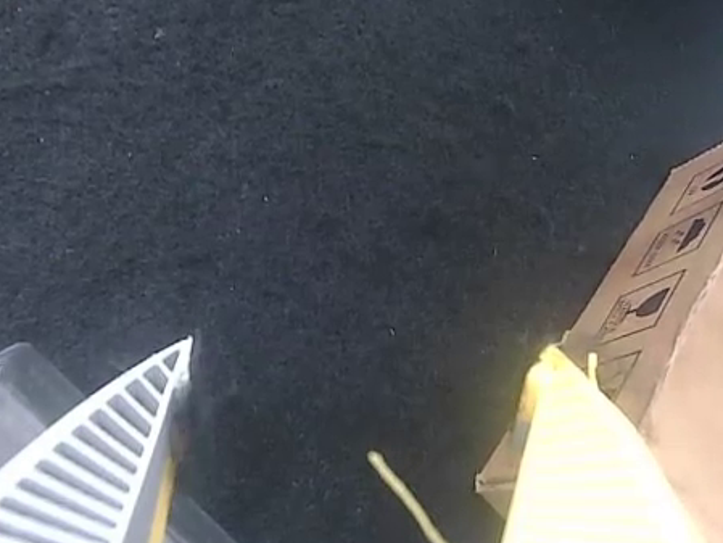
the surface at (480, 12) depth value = 0.255 meters.
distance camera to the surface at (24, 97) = 0.173 meters.
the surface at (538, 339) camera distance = 0.215 meters.
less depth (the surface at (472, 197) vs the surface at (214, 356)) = The surface at (214, 356).
